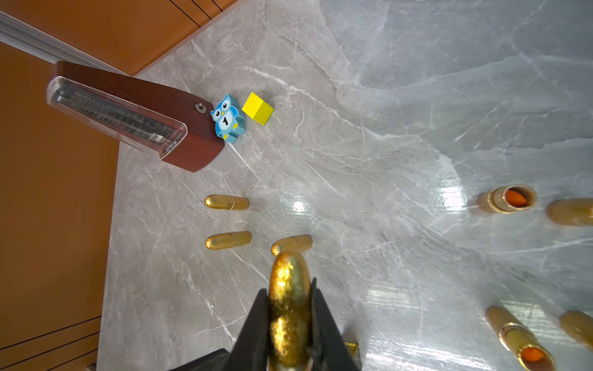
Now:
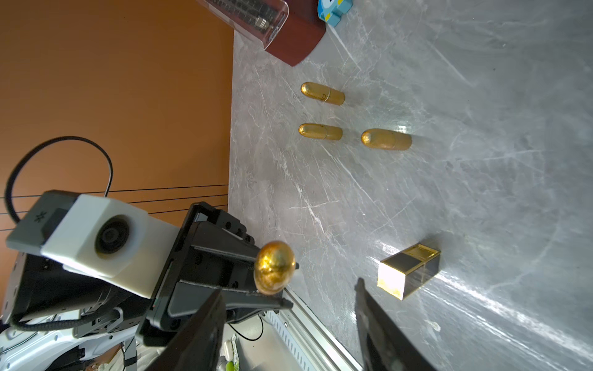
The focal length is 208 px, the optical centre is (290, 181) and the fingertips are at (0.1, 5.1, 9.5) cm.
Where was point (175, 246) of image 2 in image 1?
out of view
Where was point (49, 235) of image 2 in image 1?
out of view
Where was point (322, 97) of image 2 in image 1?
[227, 206]
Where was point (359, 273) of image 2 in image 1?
out of view
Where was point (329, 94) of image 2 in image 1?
[234, 203]
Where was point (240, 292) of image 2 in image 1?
out of view
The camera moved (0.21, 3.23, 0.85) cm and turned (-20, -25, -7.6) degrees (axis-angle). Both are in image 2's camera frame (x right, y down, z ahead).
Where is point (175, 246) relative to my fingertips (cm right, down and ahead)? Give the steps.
Match in image 1: out of view, so can't triangulate
Depth ≈ 16.8 cm
Right of the camera ≈ -9.3 cm
Down from the camera ≈ 4.9 cm
From the fingertips = (right, down, depth) - fingertips = (-9.3, 4.9, 16.8) - (0.1, 5.1, 9.5) = (-9.4, -0.2, 7.3) cm
Between the fingers? no
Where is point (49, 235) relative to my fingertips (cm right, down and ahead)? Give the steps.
Match in image 1: out of view, so can't triangulate
Depth ≈ 9.8 cm
Right of the camera ≈ -11.4 cm
Down from the camera ≈ 2.4 cm
From the fingertips = (right, down, depth) - fingertips = (-11.4, 2.4, 9.8) - (0.1, 5.1, 9.5) = (-11.5, -2.7, 0.3) cm
Between the fingers? no
